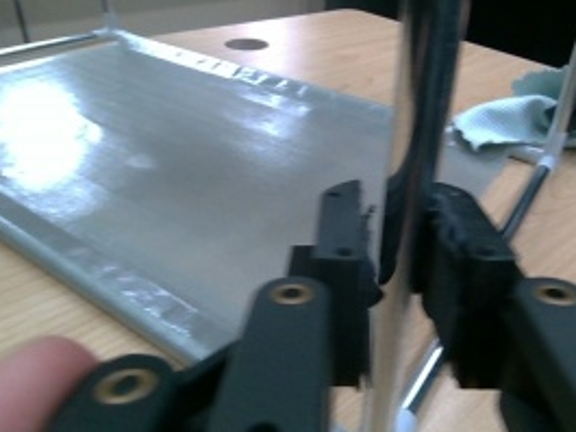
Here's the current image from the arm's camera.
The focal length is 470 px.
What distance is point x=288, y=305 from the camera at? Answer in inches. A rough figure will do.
Close to 3 inches.
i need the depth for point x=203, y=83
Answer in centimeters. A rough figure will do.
I'd estimate 44 centimeters.
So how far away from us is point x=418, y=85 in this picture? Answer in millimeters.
Looks like 77 millimeters.
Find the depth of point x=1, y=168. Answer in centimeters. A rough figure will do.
About 31 centimeters from the camera.
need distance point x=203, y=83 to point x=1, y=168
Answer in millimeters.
I get 185 millimeters.
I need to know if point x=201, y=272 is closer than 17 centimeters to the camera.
No
